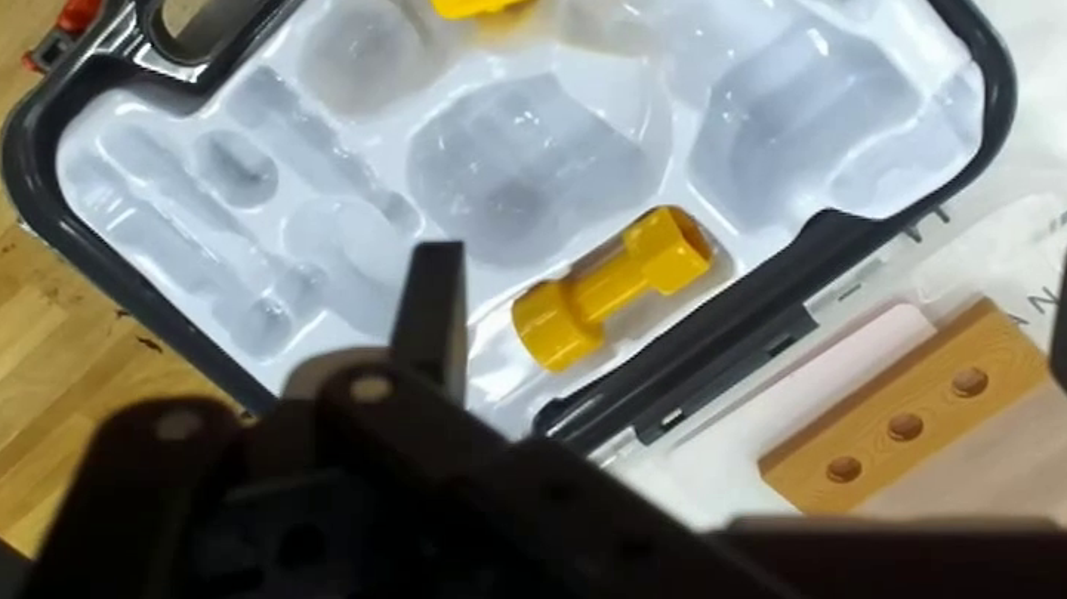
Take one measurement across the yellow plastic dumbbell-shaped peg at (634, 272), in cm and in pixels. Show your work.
Real size ≈ 6.9 cm
Edge pixels: (524, 345), (700, 229)
Apparent size = √((700 - 524)² + (345 - 229)²) = 211 px
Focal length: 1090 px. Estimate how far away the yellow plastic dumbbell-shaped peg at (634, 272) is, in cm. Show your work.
Distance from the camera = focal length · real size / apparent size = 1090 · 6.9 / 211 = 35.6 cm
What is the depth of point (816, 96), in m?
0.36
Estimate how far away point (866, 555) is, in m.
0.09
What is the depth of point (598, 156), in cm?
37.3
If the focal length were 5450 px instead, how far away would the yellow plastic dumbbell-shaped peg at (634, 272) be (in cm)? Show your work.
Distance from the camera = focal length · real size / apparent size = 5450 · 6.9 / 211 = 178.2 cm
